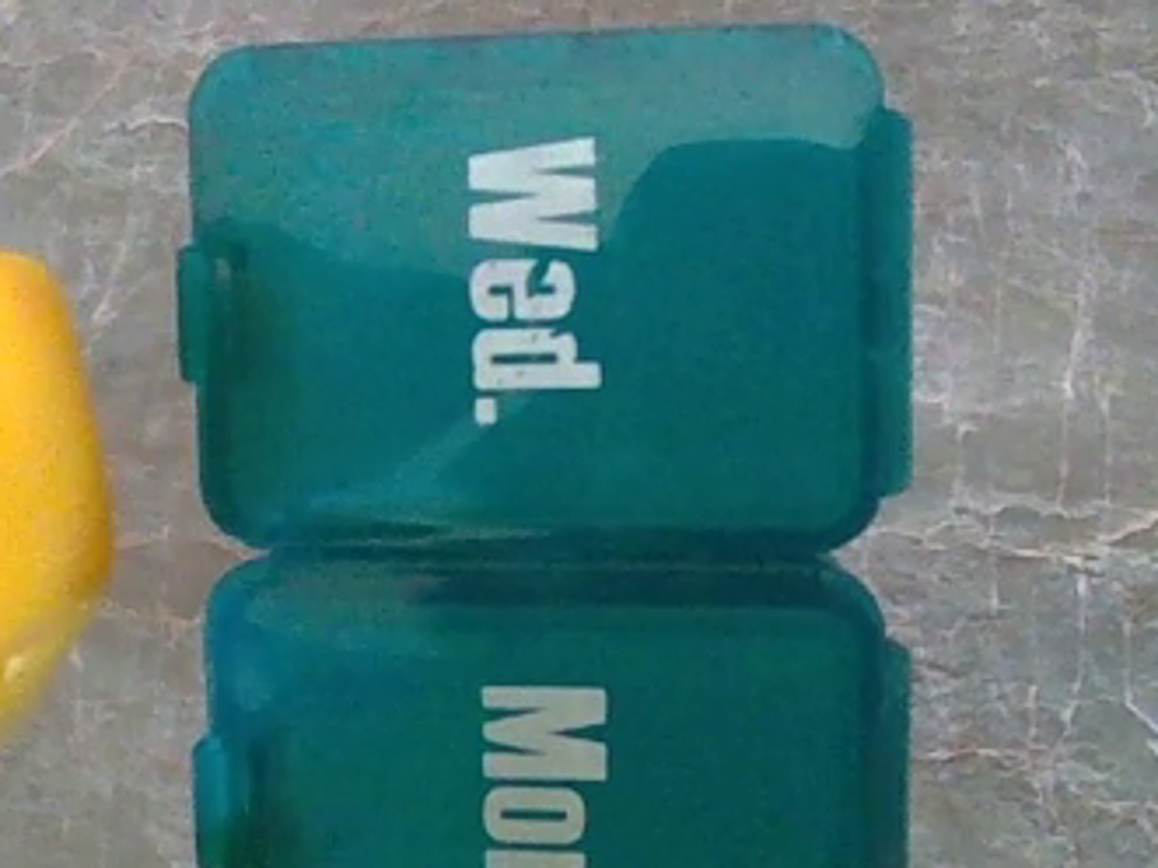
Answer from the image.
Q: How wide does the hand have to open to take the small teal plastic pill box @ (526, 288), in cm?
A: 2.7 cm.
